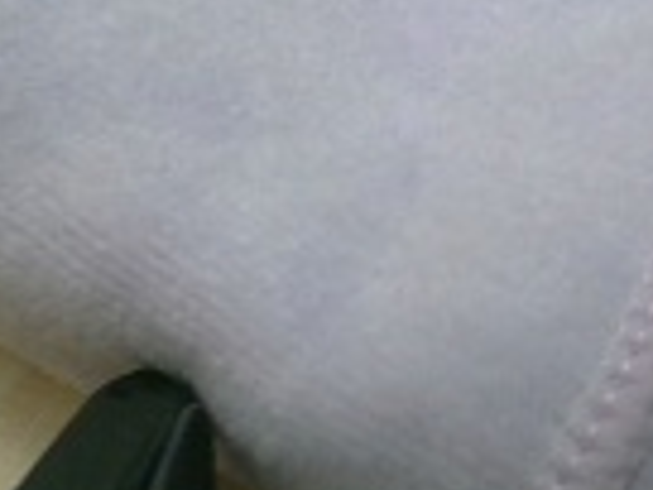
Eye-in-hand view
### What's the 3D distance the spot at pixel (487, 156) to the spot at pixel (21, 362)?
6.1 cm

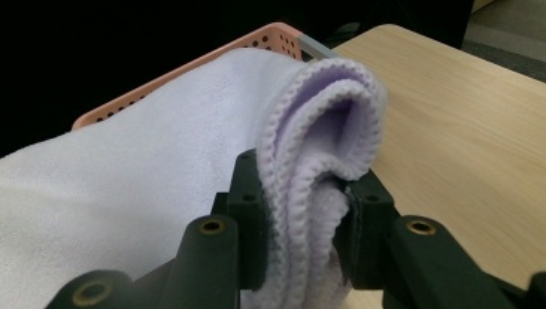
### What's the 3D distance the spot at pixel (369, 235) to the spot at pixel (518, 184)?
27.5 cm

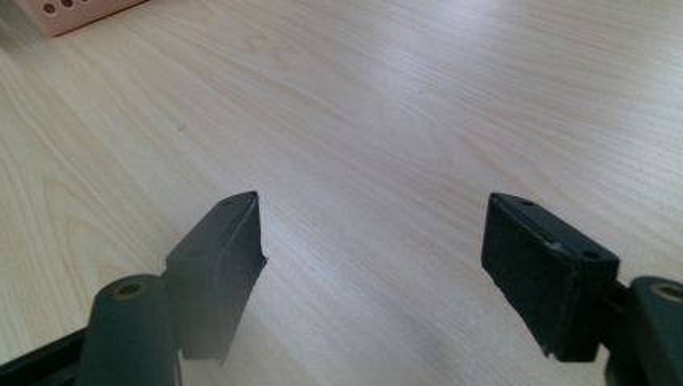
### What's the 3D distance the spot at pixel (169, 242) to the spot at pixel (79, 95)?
17.0 cm

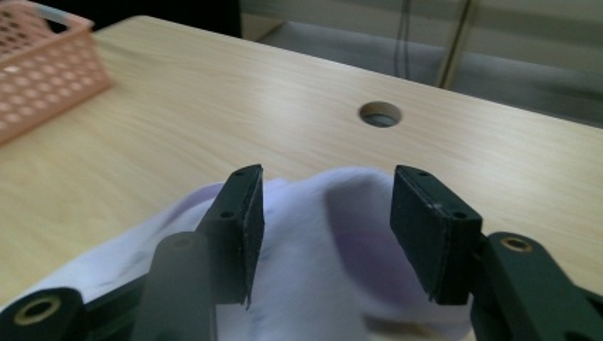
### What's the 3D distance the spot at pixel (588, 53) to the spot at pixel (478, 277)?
148.1 cm

